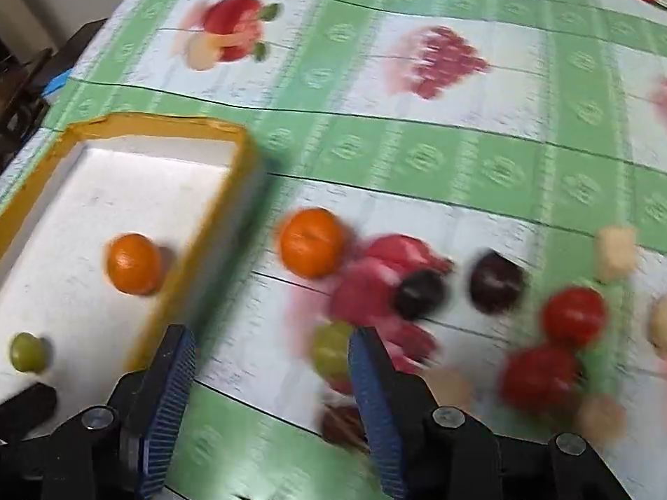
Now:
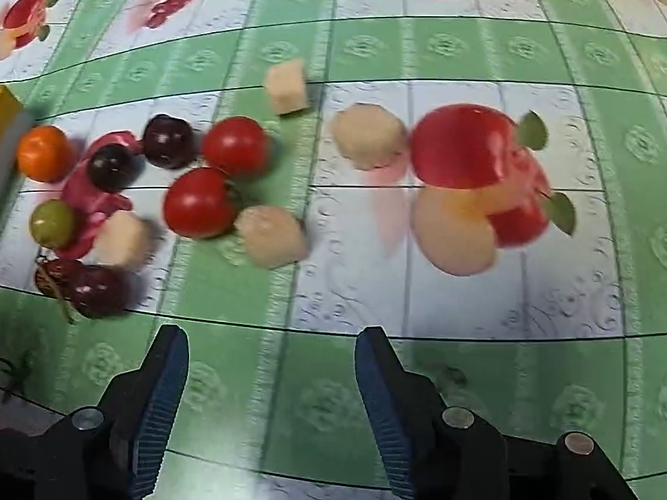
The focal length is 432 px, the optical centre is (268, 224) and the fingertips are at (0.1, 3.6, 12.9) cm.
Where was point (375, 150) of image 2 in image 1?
out of view
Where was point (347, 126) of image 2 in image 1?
out of view
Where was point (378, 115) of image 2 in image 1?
out of view
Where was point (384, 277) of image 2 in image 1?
[659, 464]
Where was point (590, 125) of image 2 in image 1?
out of view
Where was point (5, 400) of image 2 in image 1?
out of view
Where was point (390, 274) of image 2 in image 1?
[663, 462]
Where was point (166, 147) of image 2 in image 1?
[496, 293]
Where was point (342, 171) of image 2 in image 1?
[646, 356]
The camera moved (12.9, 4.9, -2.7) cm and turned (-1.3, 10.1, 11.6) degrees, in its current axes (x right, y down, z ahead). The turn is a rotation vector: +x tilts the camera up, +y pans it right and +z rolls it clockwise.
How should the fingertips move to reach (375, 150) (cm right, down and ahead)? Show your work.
Match in image 1: out of view, so can't triangulate
Estimated depth: about 18.5 cm
Right of the camera: about 4.7 cm
Down from the camera: about -3.3 cm
From the fingertips = (right, down, depth) - fingertips = (4.7, -3.3, 18.5) - (0.1, 3.6, 12.9) = (4.6, -6.9, 5.6) cm
Between the fingers? no
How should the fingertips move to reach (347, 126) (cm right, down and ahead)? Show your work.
Match in image 1: out of view, so can't triangulate
Estimated depth: about 19.0 cm
Right of the camera: about 3.6 cm
Down from the camera: about -4.5 cm
From the fingertips = (right, down, depth) - fingertips = (3.6, -4.5, 19.0) - (0.1, 3.6, 12.9) = (3.5, -8.1, 6.1) cm
Between the fingers? no
